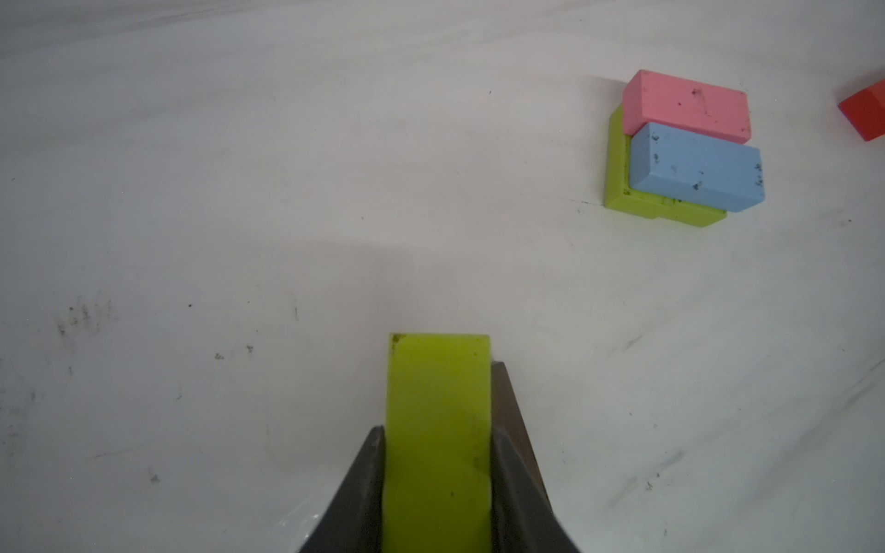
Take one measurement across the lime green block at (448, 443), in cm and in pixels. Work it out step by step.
Physical size ≈ 2.8 cm
Edges: (386, 443), (489, 443)
Size in the image = 489 - 386 = 103 px
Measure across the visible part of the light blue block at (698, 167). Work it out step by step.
Physical size ≈ 3.2 cm
Edges: (690, 201), (706, 136)
Size in the image = sqrt((706 - 690)^2 + (201 - 136)^2) = 67 px
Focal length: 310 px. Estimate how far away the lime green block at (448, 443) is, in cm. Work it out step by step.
Depth = focal length * physical size / size in the image = 310 * 2.8 / 103 = 8.4 cm
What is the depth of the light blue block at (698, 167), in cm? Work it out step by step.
Depth = focal length * physical size / size in the image = 310 * 3.2 / 67 = 14.8 cm
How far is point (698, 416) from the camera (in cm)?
15.4
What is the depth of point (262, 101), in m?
0.17
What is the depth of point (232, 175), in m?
0.16
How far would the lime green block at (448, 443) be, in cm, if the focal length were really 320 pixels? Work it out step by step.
Depth = focal length * physical size / size in the image = 320 * 2.8 / 103 = 8.7 cm
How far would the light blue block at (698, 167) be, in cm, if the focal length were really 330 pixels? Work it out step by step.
Depth = focal length * physical size / size in the image = 330 * 3.2 / 67 = 15.8 cm
